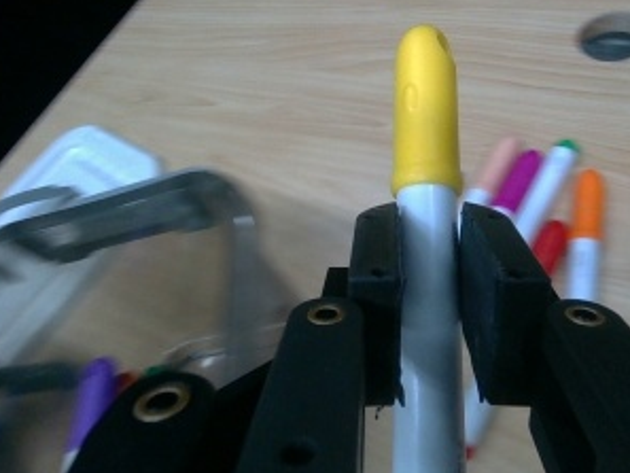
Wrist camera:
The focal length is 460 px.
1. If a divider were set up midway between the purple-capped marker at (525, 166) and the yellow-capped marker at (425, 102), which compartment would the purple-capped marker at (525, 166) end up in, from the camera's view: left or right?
Right.
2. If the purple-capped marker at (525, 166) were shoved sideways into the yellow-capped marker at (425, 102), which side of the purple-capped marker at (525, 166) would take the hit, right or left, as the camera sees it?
Left.
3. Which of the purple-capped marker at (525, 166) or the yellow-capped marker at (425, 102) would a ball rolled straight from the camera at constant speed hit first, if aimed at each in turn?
The yellow-capped marker.
